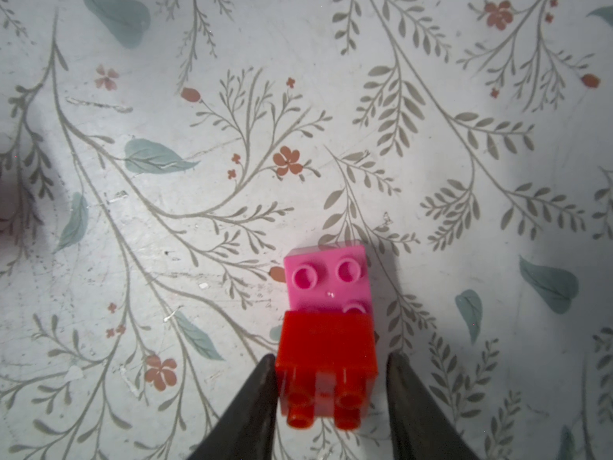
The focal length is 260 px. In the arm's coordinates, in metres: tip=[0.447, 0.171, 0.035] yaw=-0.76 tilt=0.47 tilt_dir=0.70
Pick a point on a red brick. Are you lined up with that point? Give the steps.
Red brick: pixel (328, 348)
Where the gripper would land: (336, 370)
Error right in the image ~ -0.003 m
Error up in the image ~ 0.012 m
Image right, in the arm's axes = (cos(yaw), sin(yaw)) = (cos(-0.76), sin(-0.76)) = (0.725, -0.689)
Image up, in the arm's axes = (-sin(yaw), cos(yaw)) = (0.689, 0.725)
Move = error right * image right + error up * image up = -0.003 * (0.725, -0.689) + 0.012 * (0.689, 0.725) = (0.006, 0.011) m
New position = tip + move = (0.447, 0.171) + (0.006, 0.011) = (0.453, 0.182) m
Distance to move = sqrt(0.006**2 + 0.011**2) = 0.013 m
Lined up (within 0.02 m)? 0.013 < 0.02, so yes
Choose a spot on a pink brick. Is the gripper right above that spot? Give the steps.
Pink brick: pixel (328, 275)
Where the gripper would land: (336, 370)
Error right in the image ~ -0.003 m
Error up in the image ~ 0.031 m
Image right, in the arm's axes = (cos(yaw), sin(yaw)) = (cos(-0.76), sin(-0.76)) = (0.725, -0.689)
Image up, in the arm's axes = (-sin(yaw), cos(yaw)) = (0.689, 0.725)
Move = error right * image right + error up * image up = -0.003 * (0.725, -0.689) + 0.031 * (0.689, 0.725) = (0.019, 0.025) m
New position = tip + move = (0.447, 0.171) + (0.019, 0.025) = (0.466, 0.196) m
Distance to move = sqrt(0.019**2 + 0.025**2) = 0.031 m
Lined up (within 0.02 m)? 0.031 >= 0.02, so no
